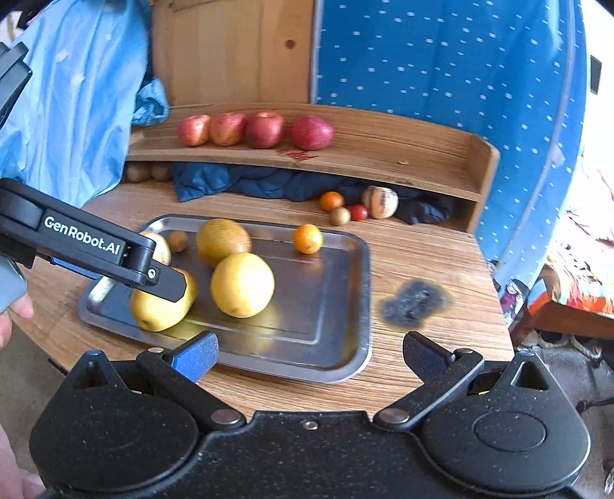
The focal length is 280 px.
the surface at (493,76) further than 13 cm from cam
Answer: Yes
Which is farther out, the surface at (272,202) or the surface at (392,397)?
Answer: surface at (272,202)
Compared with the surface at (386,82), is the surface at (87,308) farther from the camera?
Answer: No
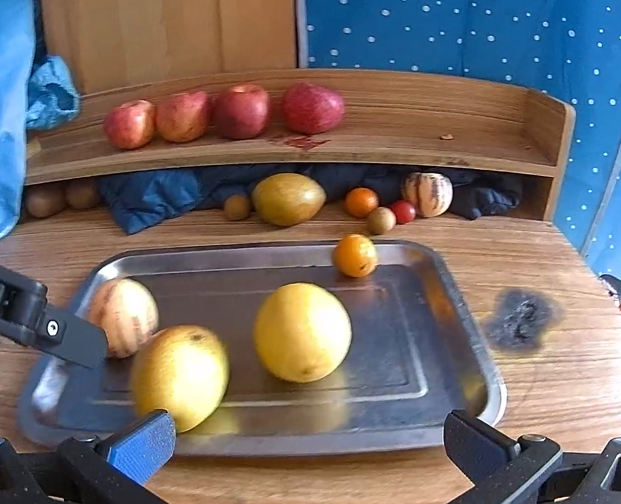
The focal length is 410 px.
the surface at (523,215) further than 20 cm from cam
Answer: Yes
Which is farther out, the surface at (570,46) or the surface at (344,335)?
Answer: surface at (570,46)
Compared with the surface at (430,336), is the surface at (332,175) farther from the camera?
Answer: Yes
